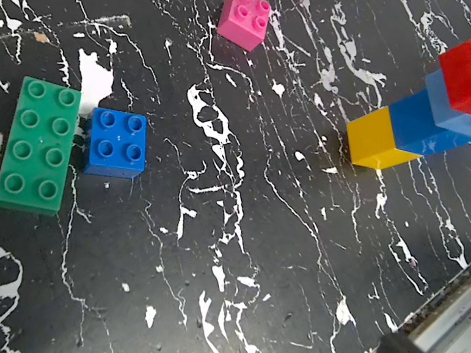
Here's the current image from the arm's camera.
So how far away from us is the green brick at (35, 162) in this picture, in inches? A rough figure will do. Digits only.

8

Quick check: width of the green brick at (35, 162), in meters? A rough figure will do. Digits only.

0.03

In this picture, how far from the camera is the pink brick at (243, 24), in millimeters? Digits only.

297

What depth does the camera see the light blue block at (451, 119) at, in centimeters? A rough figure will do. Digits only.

22

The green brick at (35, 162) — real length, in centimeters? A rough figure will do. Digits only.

6

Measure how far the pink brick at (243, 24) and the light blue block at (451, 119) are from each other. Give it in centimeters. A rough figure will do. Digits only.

14

